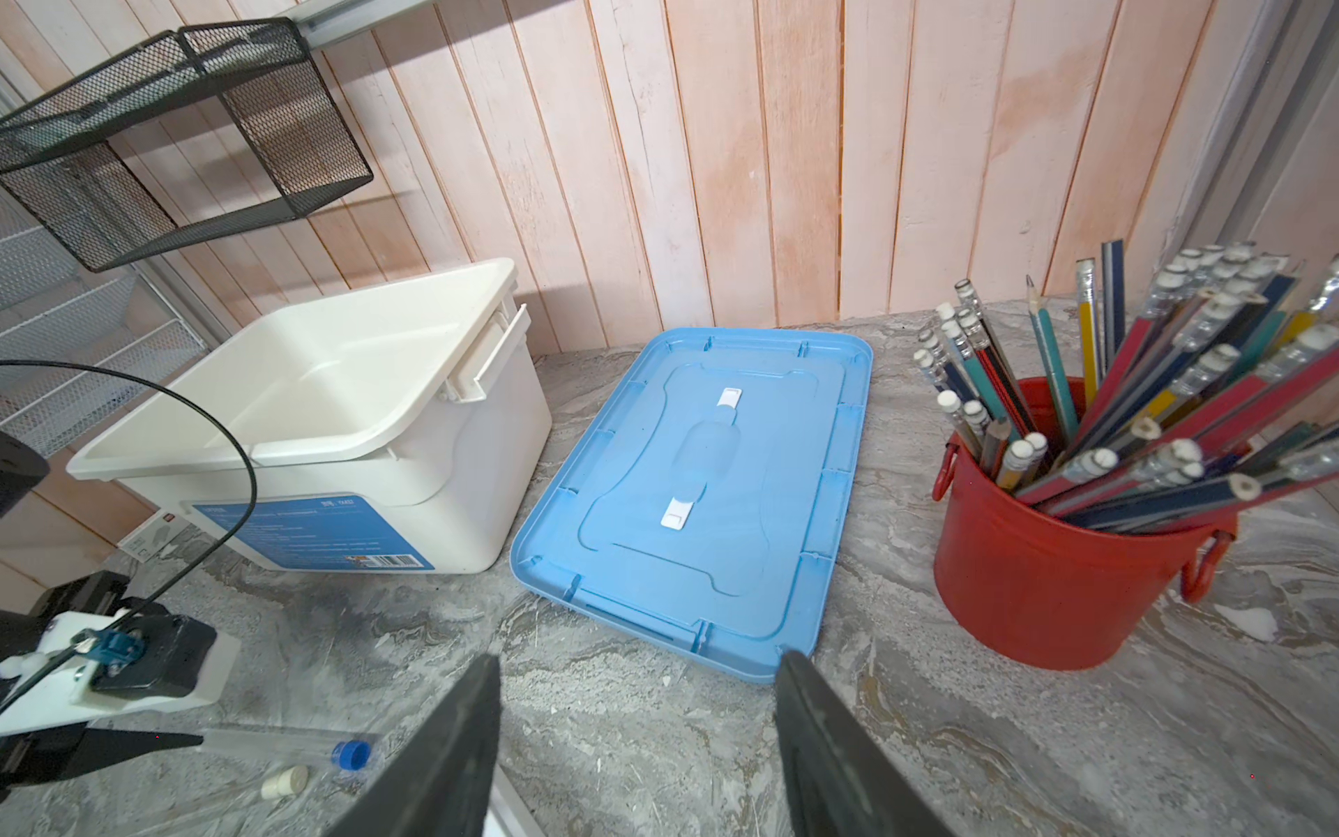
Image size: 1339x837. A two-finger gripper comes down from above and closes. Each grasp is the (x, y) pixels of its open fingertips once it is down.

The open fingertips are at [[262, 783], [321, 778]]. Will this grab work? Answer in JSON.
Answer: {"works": true}

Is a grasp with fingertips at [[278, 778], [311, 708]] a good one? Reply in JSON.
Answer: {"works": false, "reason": "finger_hits_object"}

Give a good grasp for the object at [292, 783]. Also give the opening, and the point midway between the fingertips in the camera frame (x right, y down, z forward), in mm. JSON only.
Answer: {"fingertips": [[277, 818], [302, 746]], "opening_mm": 38, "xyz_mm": [-233, 234, 314]}

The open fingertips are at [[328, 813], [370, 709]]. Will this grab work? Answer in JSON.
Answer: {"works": true}

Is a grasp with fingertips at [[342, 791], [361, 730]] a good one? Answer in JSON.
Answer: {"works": true}

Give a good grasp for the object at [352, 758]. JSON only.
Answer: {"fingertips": [[341, 794], [363, 727]]}

